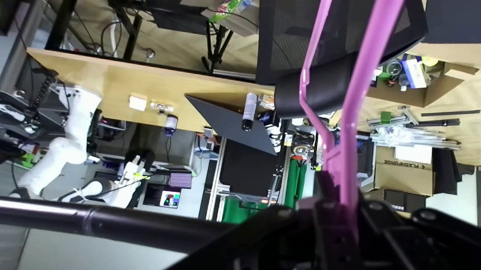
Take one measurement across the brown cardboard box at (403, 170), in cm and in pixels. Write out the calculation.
Physical size ≈ 66.8 cm
Edges: (375, 166), (433, 175)
Size in pixels = sqrt((433 - 375)^2 + (175 - 166)^2) = 59 px
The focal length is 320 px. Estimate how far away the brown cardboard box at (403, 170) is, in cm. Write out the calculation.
Depth = focal length * physical size / size in pixels = 320 * 66.8 / 59 = 362.3 cm
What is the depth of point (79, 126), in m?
1.73
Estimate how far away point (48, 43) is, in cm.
150.8
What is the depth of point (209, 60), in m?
2.06
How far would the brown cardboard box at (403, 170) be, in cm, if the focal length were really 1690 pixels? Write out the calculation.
Depth = focal length * physical size / size in pixels = 1690 * 66.8 / 59 = 1913.4 cm
